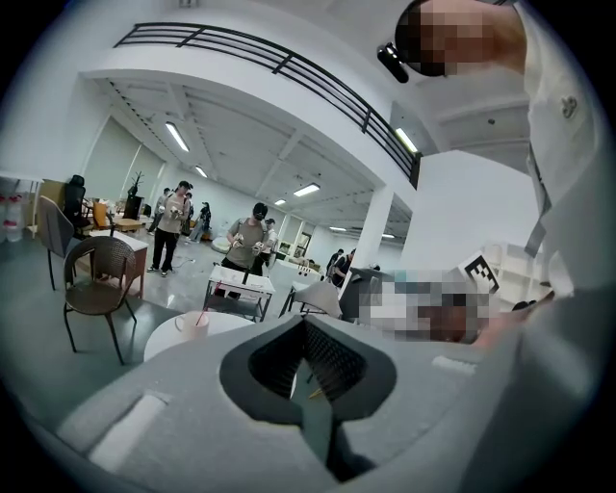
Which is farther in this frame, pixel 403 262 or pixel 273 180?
pixel 273 180

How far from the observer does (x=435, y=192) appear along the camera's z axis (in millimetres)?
2111

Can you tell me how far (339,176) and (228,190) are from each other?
451.7 centimetres

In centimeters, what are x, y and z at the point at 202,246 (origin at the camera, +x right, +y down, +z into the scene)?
(-371.2, 12.9, 464.0)

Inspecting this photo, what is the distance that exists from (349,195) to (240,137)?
9.247 ft

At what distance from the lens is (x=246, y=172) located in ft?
13.551

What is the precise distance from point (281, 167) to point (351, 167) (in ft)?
5.573

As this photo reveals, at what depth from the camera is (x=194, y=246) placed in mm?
4361

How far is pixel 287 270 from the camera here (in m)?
4.387

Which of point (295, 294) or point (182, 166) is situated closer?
point (295, 294)

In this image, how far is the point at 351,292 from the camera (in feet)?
4.772

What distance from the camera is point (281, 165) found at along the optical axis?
3.112 meters

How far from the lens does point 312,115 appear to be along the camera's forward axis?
1363mm

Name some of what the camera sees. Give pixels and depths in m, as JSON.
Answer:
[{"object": "cup", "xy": [192, 324], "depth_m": 0.354}]

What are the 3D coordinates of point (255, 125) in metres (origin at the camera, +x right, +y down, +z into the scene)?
(-0.808, -1.939, 1.929)

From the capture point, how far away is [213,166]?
420.6cm

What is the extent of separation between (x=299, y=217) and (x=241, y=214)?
7.857ft

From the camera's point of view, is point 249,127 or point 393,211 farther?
point 393,211
